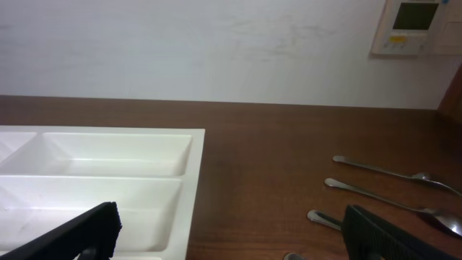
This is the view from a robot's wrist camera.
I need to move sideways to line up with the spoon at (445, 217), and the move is 28 cm to the right.
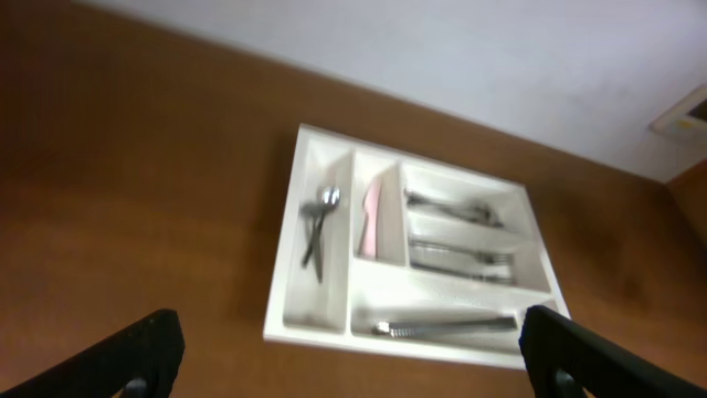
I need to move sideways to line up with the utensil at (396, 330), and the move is 5 cm to the right.
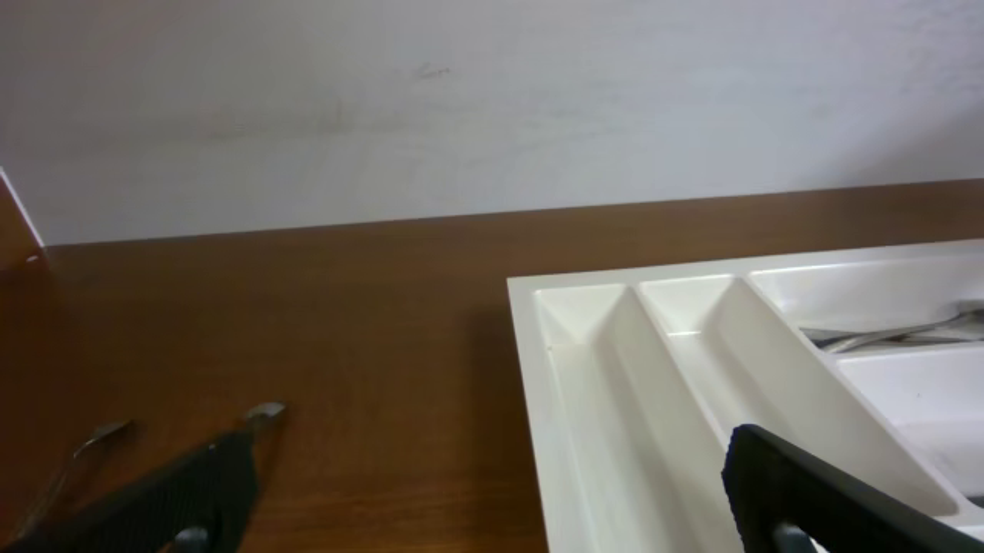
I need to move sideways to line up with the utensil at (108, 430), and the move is 26 cm to the left.
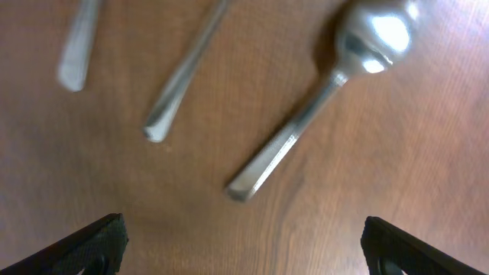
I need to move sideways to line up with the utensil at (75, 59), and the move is 12 cm to the left.
